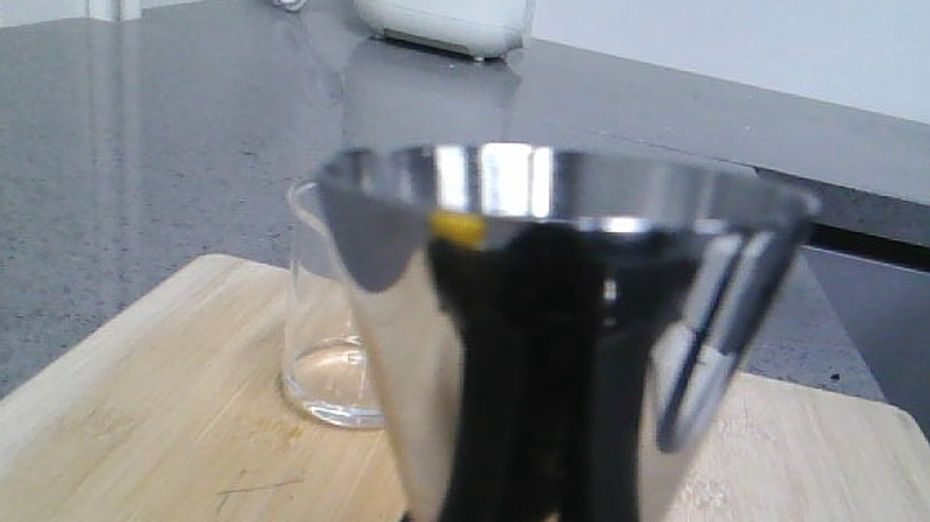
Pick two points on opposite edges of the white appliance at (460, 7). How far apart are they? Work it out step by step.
True span ≈ 21.0 cm
Edges: (355, 7), (531, 7)
Apparent span = 531 - 355 = 176 px
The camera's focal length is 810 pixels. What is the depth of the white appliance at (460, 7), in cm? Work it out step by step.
Depth = focal length × true span / apparent span = 810 × 21.0 / 176 = 96.6 cm
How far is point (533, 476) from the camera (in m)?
0.069
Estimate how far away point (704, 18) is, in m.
1.263
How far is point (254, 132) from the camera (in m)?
0.537
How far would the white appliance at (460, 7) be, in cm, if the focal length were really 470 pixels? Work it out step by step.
Depth = focal length × true span / apparent span = 470 × 21.0 / 176 = 56.1 cm
